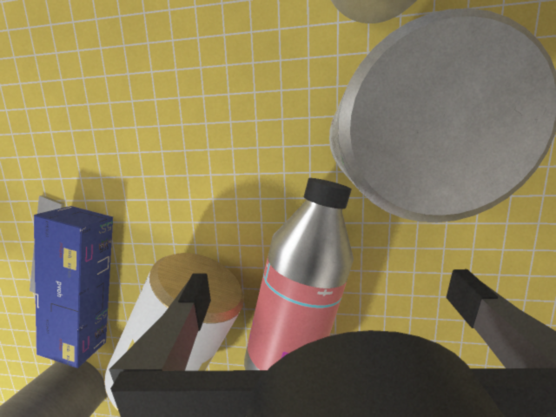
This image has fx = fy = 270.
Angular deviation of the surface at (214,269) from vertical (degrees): 0 degrees
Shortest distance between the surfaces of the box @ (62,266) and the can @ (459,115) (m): 0.202 m
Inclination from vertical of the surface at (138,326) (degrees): 57 degrees
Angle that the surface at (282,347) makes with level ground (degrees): 6 degrees
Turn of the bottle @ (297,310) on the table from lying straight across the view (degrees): 77 degrees
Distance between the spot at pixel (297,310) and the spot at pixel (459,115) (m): 0.137 m
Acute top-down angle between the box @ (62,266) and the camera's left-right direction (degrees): 78 degrees
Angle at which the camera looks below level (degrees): 75 degrees
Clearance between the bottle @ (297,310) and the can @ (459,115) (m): 0.005 m
